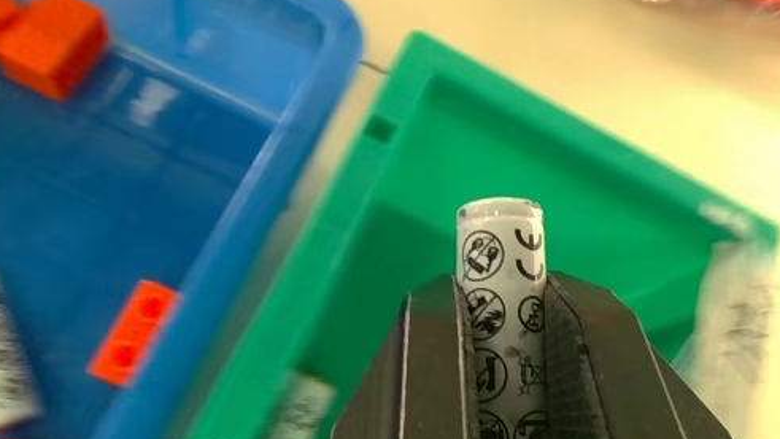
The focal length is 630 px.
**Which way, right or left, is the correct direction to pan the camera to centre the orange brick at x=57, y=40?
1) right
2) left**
2

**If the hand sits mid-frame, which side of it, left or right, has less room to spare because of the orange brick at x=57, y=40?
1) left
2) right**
1

